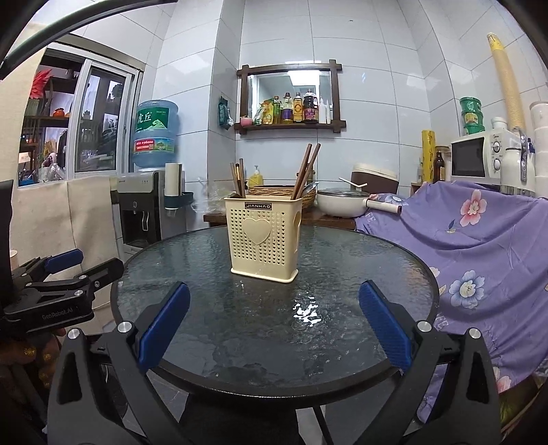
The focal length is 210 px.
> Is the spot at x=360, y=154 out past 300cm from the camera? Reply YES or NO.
NO
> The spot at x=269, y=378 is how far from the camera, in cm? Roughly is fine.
17cm
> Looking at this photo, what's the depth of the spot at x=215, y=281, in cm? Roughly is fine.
39cm
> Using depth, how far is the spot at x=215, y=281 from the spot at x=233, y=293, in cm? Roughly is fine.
6cm
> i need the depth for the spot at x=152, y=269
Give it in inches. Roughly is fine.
17in
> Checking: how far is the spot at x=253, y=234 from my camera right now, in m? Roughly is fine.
0.39m
